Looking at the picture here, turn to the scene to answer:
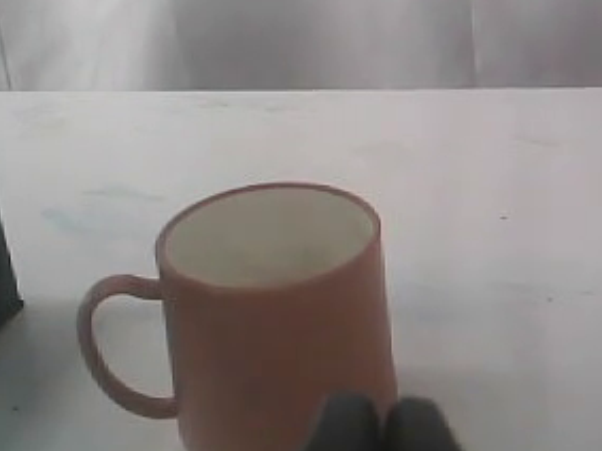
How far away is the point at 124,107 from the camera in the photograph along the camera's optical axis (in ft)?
2.514

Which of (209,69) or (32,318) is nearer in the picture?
(32,318)

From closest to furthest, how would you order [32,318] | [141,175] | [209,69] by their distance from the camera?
[32,318], [141,175], [209,69]

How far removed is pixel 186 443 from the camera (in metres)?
0.412

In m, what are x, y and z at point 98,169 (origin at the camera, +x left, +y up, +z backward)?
(0.127, 0.036, -0.673)

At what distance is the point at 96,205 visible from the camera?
2.058 feet

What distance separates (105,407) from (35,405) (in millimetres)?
32

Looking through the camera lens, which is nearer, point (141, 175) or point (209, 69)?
point (141, 175)

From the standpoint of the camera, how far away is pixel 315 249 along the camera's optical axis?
37.3 centimetres

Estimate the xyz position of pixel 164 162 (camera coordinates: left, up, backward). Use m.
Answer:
(0.086, 0.040, -0.674)

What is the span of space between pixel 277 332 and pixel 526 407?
127mm

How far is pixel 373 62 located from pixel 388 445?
0.748 meters

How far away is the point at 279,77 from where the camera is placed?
33.59 inches

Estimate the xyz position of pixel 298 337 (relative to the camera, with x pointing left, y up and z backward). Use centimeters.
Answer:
(0.1, -3.8, -35.5)

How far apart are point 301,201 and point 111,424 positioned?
122 mm

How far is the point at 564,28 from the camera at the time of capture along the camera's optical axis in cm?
78.6

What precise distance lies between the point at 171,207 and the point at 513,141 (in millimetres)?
217

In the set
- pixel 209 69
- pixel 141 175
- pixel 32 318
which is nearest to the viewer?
pixel 32 318

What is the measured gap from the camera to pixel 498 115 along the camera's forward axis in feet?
2.262

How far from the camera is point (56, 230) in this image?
60.2cm

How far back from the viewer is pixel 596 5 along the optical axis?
2.533ft

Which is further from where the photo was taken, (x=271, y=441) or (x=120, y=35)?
(x=120, y=35)

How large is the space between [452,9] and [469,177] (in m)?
0.234
